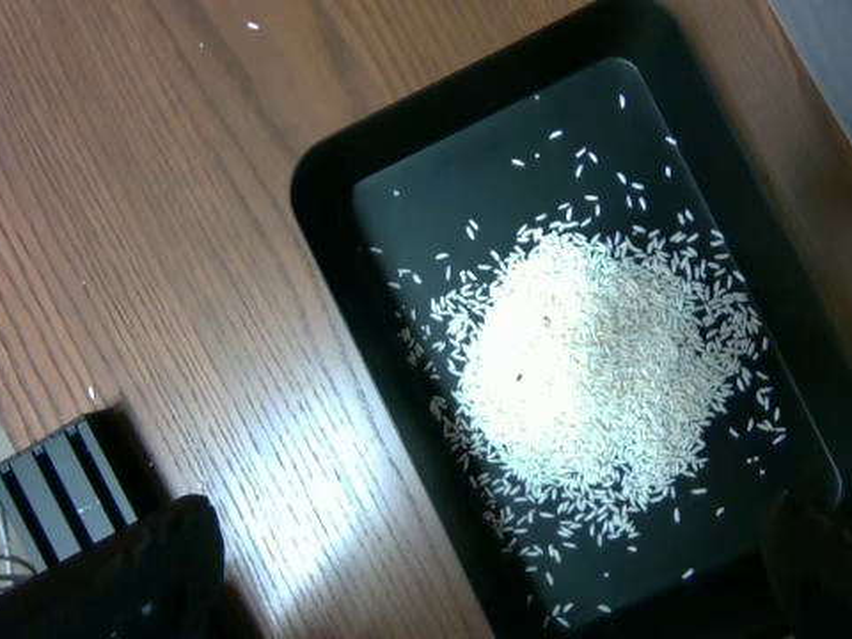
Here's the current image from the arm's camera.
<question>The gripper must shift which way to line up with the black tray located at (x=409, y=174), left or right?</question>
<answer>left</answer>
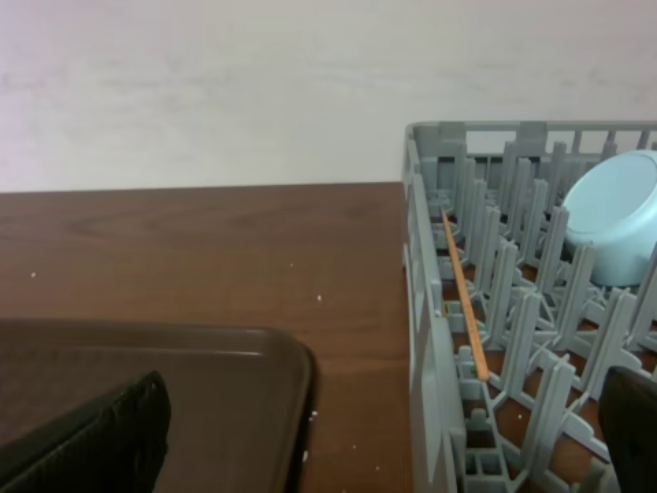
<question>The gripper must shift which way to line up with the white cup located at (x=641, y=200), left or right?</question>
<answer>right</answer>
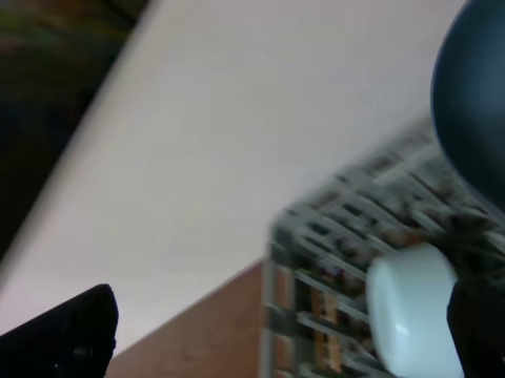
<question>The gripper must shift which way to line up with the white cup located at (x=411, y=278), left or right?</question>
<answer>right</answer>
